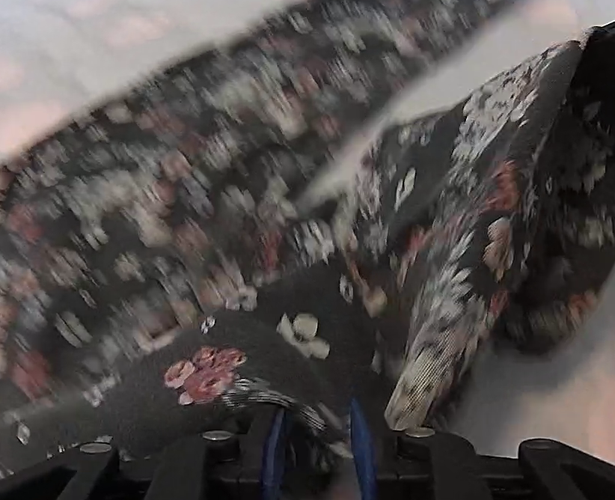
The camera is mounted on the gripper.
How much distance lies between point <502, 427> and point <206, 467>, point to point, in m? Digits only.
0.217

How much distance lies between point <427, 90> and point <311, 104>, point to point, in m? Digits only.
0.095

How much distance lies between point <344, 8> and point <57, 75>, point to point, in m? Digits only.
0.305

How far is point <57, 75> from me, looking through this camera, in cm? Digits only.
53.5

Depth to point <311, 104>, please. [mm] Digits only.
442

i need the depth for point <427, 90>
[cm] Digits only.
44.1

